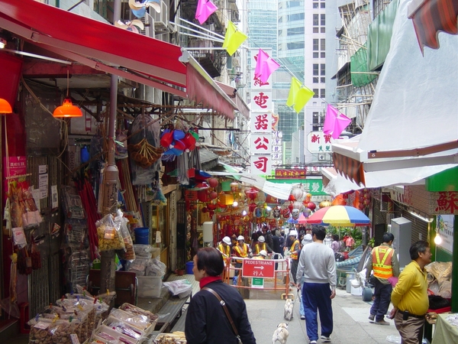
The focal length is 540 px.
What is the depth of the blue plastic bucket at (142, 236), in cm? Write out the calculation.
Edges: (141, 227), (141, 244)
Real size ~ 32.8 cm
Size in the image = 244 - 227 = 17 px
Depth = focal length * real size / size in the image = 540 * 32.8 / 17 = 1041.9 cm
